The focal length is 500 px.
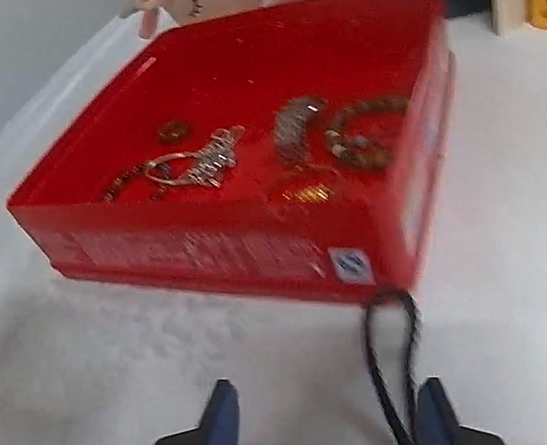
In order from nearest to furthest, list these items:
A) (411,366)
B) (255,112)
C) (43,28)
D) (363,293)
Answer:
(411,366) → (363,293) → (255,112) → (43,28)

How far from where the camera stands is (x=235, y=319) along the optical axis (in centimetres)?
25.1

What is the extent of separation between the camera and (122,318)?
28.2cm

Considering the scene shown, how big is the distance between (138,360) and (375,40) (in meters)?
0.287

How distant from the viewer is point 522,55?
341mm

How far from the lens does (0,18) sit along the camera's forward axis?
1167mm

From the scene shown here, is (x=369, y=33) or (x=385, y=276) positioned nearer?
(x=385, y=276)

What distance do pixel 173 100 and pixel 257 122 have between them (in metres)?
0.109

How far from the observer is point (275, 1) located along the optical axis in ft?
1.689

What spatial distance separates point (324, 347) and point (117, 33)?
2.301 feet

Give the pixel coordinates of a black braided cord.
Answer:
(393, 376)

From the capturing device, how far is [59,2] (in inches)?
53.09

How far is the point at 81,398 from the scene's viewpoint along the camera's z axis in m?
0.249

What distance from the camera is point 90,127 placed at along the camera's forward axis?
362 mm

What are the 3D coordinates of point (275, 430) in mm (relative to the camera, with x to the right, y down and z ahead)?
(-1, 88, 200)

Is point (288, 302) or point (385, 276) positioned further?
point (288, 302)

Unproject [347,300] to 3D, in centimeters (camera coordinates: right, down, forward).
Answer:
(3.5, 3.6, 23.1)

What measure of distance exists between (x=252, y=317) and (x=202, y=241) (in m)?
0.047
